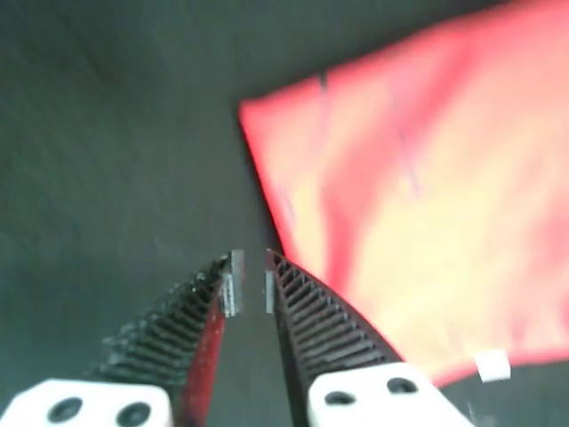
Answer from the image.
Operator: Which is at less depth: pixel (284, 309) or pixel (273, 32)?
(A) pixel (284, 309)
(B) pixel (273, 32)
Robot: A
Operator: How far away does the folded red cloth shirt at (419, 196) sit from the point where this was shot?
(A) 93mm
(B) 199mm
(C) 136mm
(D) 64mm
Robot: B
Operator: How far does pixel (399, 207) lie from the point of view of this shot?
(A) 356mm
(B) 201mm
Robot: B
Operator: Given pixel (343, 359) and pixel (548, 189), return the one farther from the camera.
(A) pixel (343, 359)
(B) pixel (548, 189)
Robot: B
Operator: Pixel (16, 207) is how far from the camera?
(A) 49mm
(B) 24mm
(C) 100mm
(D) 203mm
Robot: D
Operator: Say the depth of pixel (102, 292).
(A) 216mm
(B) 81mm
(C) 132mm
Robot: A
